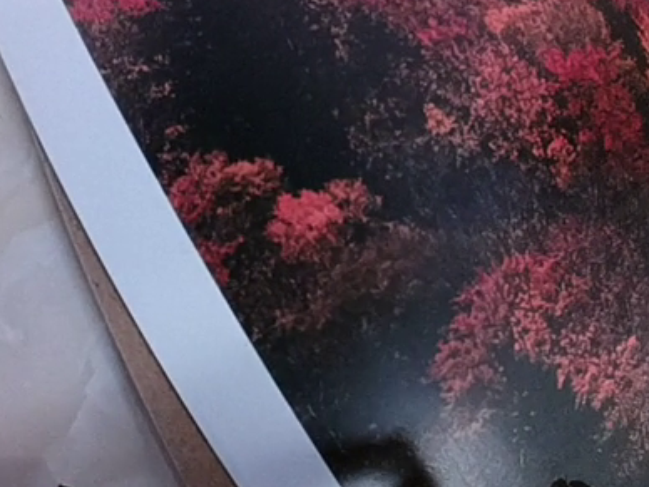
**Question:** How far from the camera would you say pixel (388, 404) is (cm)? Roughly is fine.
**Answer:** 12 cm

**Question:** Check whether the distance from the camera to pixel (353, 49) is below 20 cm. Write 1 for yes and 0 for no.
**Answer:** 1

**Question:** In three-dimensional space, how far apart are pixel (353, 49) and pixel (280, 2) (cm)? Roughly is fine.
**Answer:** 2 cm

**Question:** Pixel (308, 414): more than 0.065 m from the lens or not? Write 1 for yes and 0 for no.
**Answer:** 1

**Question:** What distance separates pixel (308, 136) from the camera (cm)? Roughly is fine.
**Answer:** 12 cm

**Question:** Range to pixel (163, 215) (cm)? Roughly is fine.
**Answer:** 11 cm

